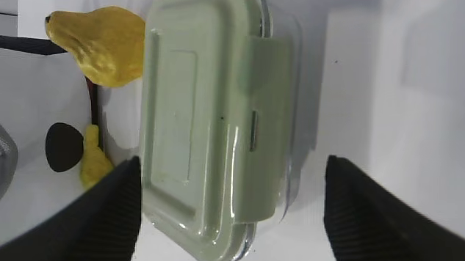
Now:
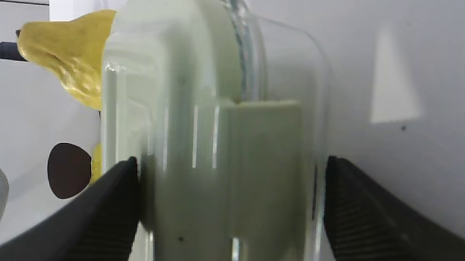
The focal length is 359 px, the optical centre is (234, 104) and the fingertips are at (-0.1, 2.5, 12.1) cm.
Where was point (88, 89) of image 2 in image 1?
[101, 66]
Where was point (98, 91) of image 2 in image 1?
[110, 67]
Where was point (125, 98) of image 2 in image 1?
[167, 52]
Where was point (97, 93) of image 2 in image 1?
[108, 70]
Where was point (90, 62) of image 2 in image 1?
[105, 44]
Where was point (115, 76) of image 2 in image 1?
[158, 38]
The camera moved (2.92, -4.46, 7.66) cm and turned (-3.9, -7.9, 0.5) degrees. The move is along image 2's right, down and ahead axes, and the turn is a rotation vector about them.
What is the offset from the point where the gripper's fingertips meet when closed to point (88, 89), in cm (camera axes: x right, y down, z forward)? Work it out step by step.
Same point in image 1: (101, 66)
Lens distortion: small
Corrected for the turn = (101, 66) rotated by (3.9, 7.9, -0.5) degrees = (154, 44)
Disparity in x = 154 - 88 = 66 px
Pixels from centre = 154 - 234 = -80 px
Depth = (focal length · move right - pixels from centre · move ahead) / disparity = (359 · 2.92 - (-80) · 7.66) / 66 = (1048.28 - (-612.8)) / 66 = 1661.08 / 66 = 25.2 cm
Right of the camera = (x - centre x) · depth / focal length = (88 - 234) · 25.2 / 359 = -10.2 cm
Down from the camera = (y - centre y) · depth / focal length = (89 - 104) · 25.2 / 359 = -1.1 cm
From the fingertips = (right, down, depth) - fingertips = (-10.2, -1.1, 25.2) - (-0.1, 2.5, 12.1) = (-10.1, -3.6, 13.1) cm
Between the fingers? no
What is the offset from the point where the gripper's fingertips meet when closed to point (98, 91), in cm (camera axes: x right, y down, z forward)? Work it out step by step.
Same point in image 1: (110, 67)
Lens distortion: small
Corrected for the turn = (110, 67) rotated by (3.9, 7.9, -0.5) degrees = (162, 45)
Disparity in x = 162 - 98 = 64 px
Pixels from centre = 162 - 234 = -72 px
Depth = (focal length · move right - pixels from centre · move ahead) / disparity = (359 · 2.92 - (-72) · 7.66) / 64 = (1048.28 - (-551.52)) / 64 = 1599.8 / 64 = 25.0 cm
Right of the camera = (x - centre x) · depth / focal length = (98 - 234) · 25.0 / 359 = -9.5 cm
Down from the camera = (y - centre y) · depth / focal length = (91 - 104) · 25.0 / 359 = -0.9 cm
From the fingertips = (right, down, depth) - fingertips = (-9.5, -0.9, 25.0) - (-0.1, 2.5, 12.1) = (-9.4, -3.4, 12.9) cm
Between the fingers? no
